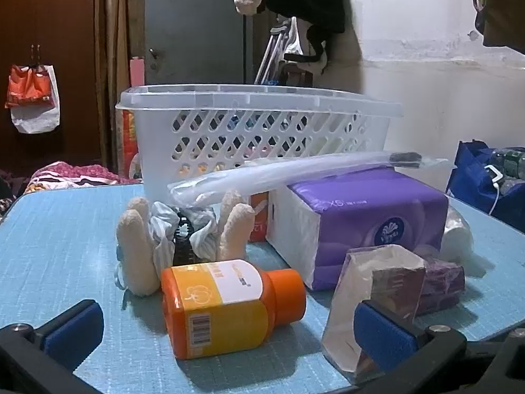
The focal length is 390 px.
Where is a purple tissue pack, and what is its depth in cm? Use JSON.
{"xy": [370, 220], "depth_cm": 25.2}
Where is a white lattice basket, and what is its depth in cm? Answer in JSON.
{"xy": [254, 136], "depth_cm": 34.3}
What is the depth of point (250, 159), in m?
0.352
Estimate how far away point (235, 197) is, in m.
0.270
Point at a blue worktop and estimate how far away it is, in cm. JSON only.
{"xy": [60, 230], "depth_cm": 36.1}
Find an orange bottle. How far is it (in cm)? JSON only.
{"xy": [228, 309], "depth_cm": 19.5}
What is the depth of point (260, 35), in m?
2.540
